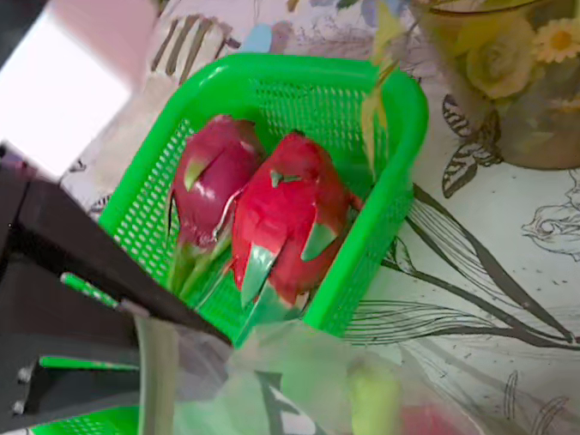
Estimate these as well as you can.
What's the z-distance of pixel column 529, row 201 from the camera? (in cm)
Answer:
47.8 cm
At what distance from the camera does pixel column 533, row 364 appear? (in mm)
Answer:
421 mm
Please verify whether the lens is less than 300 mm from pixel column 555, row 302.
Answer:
Nope
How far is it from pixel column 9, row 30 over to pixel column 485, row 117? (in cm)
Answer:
42.7 cm
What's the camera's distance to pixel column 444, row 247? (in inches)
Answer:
19.2 in
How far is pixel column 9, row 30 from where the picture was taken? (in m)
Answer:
0.087 m
